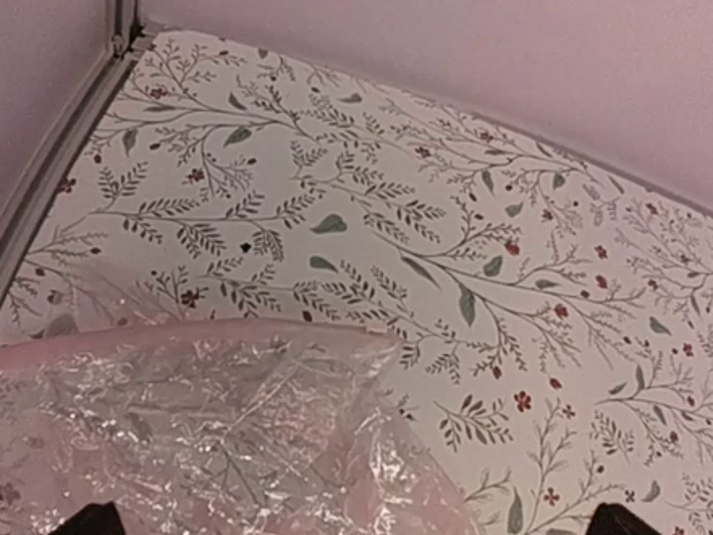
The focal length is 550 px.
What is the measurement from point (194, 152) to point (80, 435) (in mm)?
251

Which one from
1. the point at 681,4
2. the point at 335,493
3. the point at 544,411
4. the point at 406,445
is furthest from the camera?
the point at 681,4

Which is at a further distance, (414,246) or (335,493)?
(414,246)

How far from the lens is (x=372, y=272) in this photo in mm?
436

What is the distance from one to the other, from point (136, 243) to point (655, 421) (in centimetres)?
46.9

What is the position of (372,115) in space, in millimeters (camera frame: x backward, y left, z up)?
(-541, -16, 153)

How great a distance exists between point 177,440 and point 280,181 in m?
0.231

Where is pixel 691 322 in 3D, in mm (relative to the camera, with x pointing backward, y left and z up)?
(-529, -368, -61)

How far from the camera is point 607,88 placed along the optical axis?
0.561 metres

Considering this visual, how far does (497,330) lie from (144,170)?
1.042ft

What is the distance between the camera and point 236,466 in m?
0.326

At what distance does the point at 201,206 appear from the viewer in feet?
1.381

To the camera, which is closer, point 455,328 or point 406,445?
point 406,445

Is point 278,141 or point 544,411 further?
point 278,141

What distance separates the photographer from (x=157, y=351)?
0.348m

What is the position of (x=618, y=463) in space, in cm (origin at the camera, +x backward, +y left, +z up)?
(-40.8, -21.9, -16.4)

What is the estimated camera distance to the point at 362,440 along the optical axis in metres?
0.360

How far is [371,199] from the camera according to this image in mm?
478

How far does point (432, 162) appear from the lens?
0.529 m

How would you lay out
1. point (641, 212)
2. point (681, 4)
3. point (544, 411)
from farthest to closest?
point (641, 212), point (681, 4), point (544, 411)

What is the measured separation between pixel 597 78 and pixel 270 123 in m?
0.363

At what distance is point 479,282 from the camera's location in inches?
18.32

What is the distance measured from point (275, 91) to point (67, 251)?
25.9 cm
